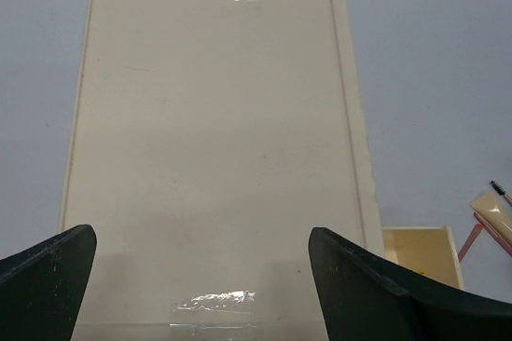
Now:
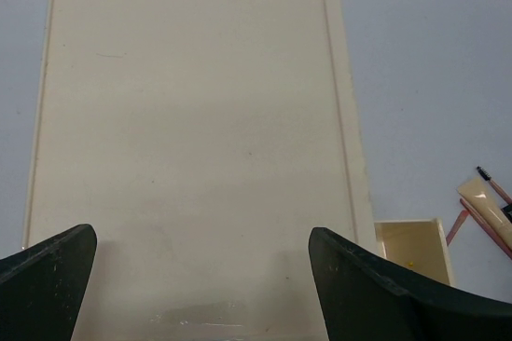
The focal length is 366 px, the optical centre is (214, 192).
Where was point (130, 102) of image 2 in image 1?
[156, 110]
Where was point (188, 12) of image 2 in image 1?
[209, 31]
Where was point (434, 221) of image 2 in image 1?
[443, 228]
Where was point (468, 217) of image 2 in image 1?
[482, 231]
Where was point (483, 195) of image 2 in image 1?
[497, 209]
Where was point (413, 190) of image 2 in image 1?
[426, 203]
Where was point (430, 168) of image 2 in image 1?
[442, 181]
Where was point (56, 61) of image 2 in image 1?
[91, 74]
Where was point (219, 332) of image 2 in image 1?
[235, 318]
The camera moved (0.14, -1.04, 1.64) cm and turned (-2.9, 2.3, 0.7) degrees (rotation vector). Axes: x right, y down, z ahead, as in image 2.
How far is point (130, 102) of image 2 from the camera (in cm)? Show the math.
In image 1: (156, 110)
Lens distortion: small
With the camera's turn undone = (156, 110) rotated by (2.9, -2.3, -0.7) degrees = (139, 90)
Shift in y = 90 - 102 = -12 px
Pixels from centre = 90 - 192 = -102 px
Depth = (focal length * move down - pixels from centre * move ahead) / shift = (366 * (-1.04) - (-102) * 1.64) / (-12) = (-380.64 - (-167.28)) / (-12) = -213.36 / (-12) = 17.8 cm
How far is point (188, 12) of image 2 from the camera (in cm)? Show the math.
In image 1: (209, 31)
Lens distortion: small
With the camera's turn undone = (209, 31) rotated by (2.9, -2.3, -0.7) degrees = (192, 8)
Shift in x = 192 - 188 = 4 px, too small to triangulate
Depth by eye: about 20.6 cm
